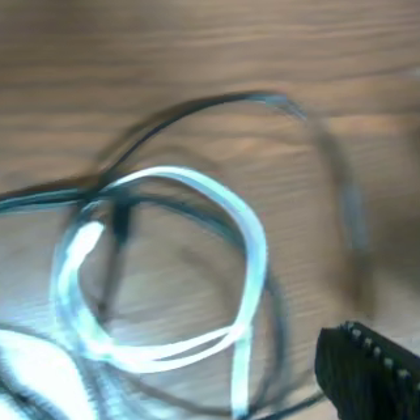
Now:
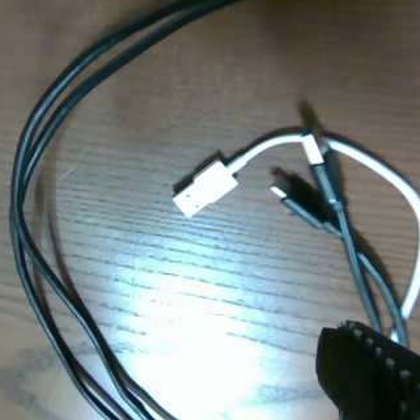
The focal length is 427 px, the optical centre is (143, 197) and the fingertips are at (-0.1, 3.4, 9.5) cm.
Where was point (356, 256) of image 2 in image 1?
[25, 408]
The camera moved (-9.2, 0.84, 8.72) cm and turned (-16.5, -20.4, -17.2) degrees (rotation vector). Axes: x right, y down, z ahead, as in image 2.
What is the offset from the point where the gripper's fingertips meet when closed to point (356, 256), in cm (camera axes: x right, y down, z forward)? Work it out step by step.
In image 1: (25, 408)
Lens distortion: small
With the camera's turn undone = (25, 408) rotated by (16.5, 20.4, 17.2) degrees = (149, 249)
Shift in x = 149 - 356 = -207 px
Pixels from centre = 149 - 143 = 6 px
Depth = (focal length * move right - pixels from centre * move ahead) / shift = (427 * (-9.2) - 6 * 8.72) / (-207) = (-3928.4 - 52.32) / (-207) = -3980.72 / (-207) = 19.2 cm
Right of the camera = (x - centre x) * depth / focal length = (356 - 143) * 19.2 / 427 = 9.6 cm
Down from the camera = (y - centre y) * depth / focal length = (256 - 197) * 19.2 / 427 = 2.7 cm
Offset = (right, down, depth) - fingertips = (9.6, 2.7, 19.2) - (-0.1, 3.4, 9.5) = (9.7, -0.7, 9.7) cm
Between the fingers? no
